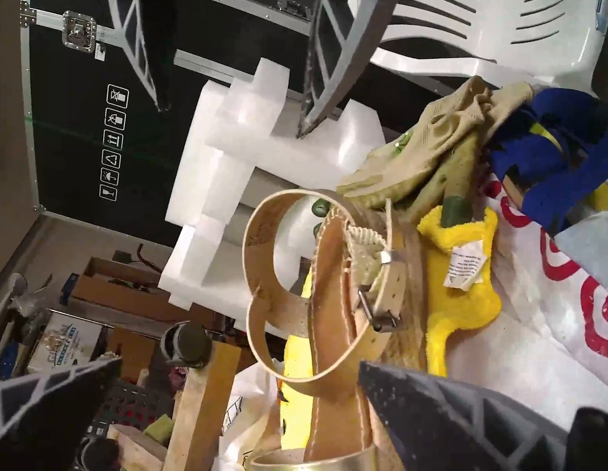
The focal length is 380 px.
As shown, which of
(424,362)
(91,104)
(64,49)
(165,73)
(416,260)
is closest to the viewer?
(165,73)

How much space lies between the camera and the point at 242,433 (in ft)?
1.27

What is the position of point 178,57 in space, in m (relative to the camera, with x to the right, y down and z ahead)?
(-0.359, -0.534, 1.072)

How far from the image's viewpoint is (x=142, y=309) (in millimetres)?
2785

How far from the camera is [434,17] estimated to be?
3.437ft

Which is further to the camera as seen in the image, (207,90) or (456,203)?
(207,90)

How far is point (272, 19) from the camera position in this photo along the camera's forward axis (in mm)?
1028

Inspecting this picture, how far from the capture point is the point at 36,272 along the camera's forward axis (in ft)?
8.53

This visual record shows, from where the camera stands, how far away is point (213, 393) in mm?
388

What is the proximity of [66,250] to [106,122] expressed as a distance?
225.0 centimetres

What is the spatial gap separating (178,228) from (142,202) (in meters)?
0.19

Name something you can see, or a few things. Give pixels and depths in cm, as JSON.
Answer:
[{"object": "small buckle", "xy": [379, 312], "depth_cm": 17.2}]

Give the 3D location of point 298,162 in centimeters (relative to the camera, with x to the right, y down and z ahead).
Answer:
(-0.8, -17.9, 93.7)

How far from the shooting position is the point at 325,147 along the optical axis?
0.97 meters

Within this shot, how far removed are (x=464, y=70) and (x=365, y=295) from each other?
32.11 inches

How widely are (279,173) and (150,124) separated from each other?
1.829ft

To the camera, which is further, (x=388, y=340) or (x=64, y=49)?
(x=64, y=49)

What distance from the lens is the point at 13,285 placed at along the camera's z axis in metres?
2.07
